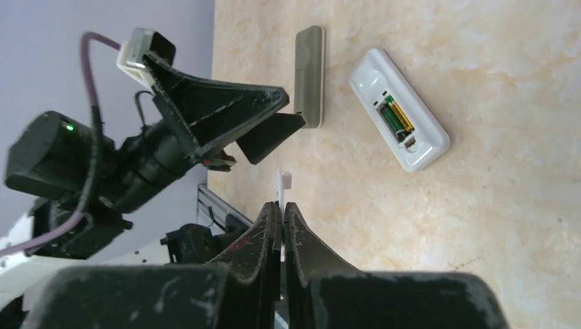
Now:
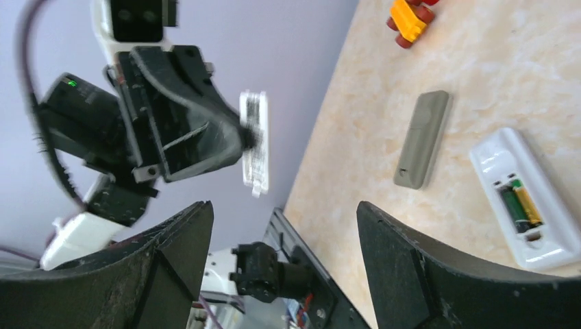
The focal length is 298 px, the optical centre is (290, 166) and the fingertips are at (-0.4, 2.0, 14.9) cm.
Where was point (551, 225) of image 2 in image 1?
[420, 127]
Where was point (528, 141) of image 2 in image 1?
[392, 58]
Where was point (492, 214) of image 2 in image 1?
[378, 132]
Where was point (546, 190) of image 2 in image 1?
[411, 98]
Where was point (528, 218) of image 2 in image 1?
[403, 127]
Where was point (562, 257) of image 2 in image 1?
[432, 153]
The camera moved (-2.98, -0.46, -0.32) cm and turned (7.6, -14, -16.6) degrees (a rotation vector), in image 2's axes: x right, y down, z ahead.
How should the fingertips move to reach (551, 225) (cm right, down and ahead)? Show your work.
Same point in image 1: (420, 127)
Lens distortion: small, but the shift is too small to rely on once the turn is undone
Depth ≈ 22.8 cm
Right of the camera ≈ 20.3 cm
Down from the camera ≈ 4.6 cm
Offset = (right, down, depth) - fingertips = (20.3, 4.6, 22.8) - (-0.4, 2.0, 14.9) = (20.7, 2.6, 7.9) cm
Between the fingers? no
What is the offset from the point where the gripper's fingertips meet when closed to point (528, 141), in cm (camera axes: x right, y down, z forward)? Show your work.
Same point in image 1: (392, 58)
Lens distortion: small, but the shift is too small to rely on once the turn is undone
Depth ≈ 28.0 cm
Right of the camera ≈ 22.8 cm
Down from the camera ≈ -2.4 cm
Offset = (right, down, depth) - fingertips = (22.8, -2.4, 28.0) - (-0.4, 2.0, 14.9) = (23.2, -4.4, 13.1) cm
Between the fingers? no
